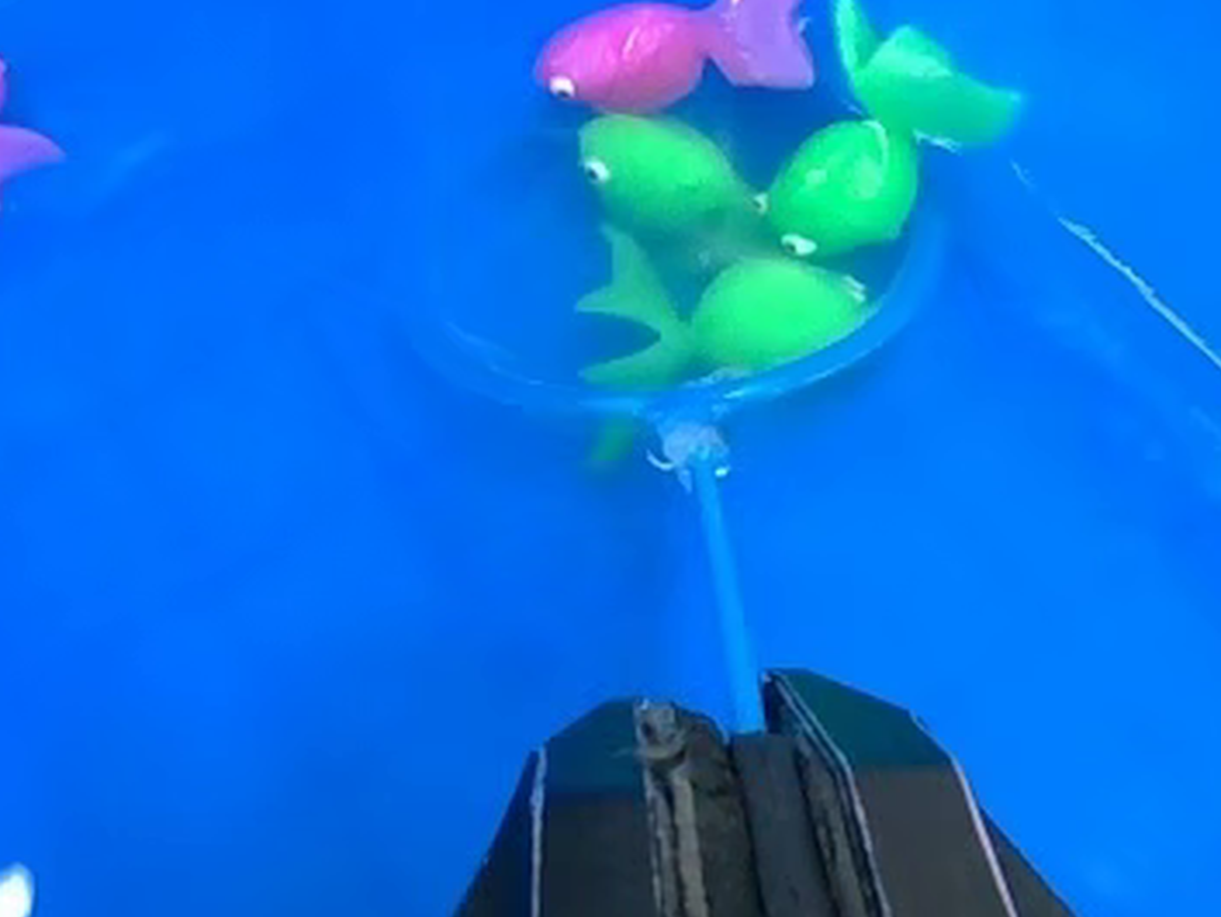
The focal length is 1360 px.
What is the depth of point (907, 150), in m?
0.169
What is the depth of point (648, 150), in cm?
17.2
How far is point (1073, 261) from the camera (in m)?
0.169
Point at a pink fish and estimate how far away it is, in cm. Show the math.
Position in the image: (665, 39)
Edges: (541, 55), (794, 15)
Span in the image = sqrt((794 - 541)**2 + (55 - 15)**2) = 256 px
Physical span ~ 3.4 cm
Distance = focal length * physical span / span in the image = 1360 * 3.4 / 256 = 18.1 cm
